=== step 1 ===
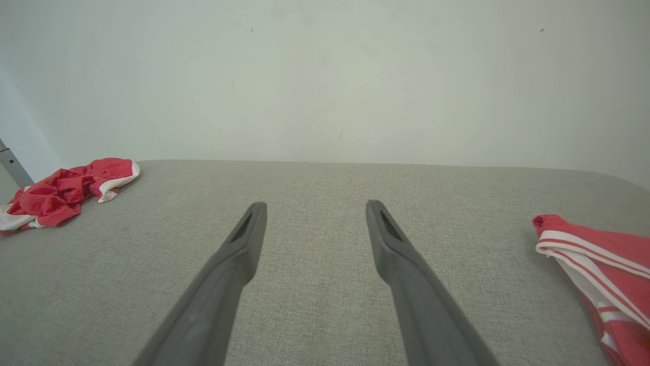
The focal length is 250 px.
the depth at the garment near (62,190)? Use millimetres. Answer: 387 mm
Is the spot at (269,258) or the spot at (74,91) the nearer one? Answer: the spot at (269,258)
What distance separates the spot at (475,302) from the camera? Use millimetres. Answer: 196 mm
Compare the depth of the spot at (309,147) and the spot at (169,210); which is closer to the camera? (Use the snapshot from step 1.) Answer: the spot at (169,210)
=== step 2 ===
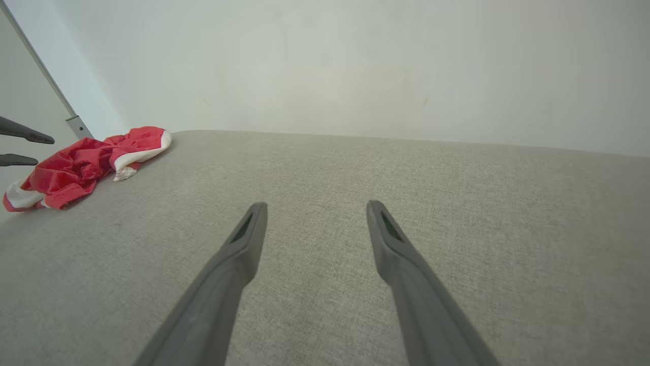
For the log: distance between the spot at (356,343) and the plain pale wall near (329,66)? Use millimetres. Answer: 473 mm
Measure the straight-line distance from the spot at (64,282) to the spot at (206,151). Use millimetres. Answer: 222 mm
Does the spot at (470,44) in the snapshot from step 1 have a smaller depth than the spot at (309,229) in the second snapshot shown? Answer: no
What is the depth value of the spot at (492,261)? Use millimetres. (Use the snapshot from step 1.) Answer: 228 mm
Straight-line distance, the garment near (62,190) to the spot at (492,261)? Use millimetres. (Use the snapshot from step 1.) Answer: 612 mm
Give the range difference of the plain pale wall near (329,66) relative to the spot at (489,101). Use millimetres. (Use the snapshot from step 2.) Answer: 83 mm
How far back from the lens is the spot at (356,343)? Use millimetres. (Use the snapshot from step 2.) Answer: 117 mm
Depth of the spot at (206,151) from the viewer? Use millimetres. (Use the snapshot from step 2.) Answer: 358 mm
